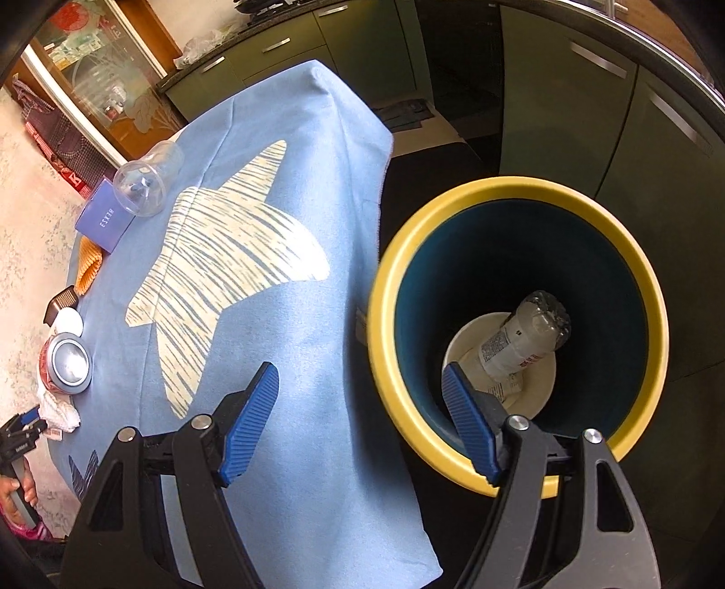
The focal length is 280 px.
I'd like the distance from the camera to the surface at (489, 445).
6.9 cm or so.

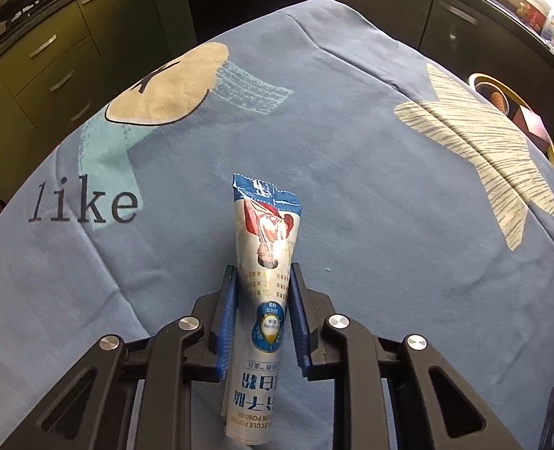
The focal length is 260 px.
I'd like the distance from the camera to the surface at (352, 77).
20.5 cm or so.

